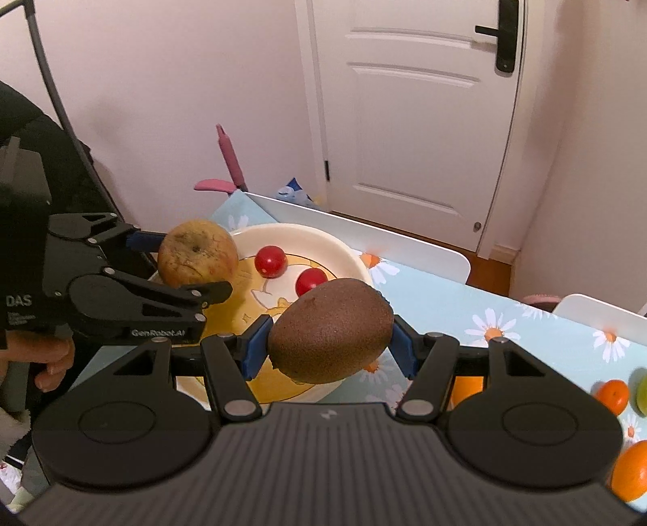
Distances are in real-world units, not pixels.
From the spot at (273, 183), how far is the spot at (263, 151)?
Taking depth into account, the spot at (273, 183) and the spot at (263, 151) are 15.1 cm apart.

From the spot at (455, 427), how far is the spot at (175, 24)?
Taking depth into account, the spot at (455, 427) and the spot at (175, 24) are 89.8 cm apart.

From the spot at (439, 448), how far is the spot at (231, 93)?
Taking depth into account, the spot at (439, 448) and the spot at (231, 93) are 99.9 cm apart.

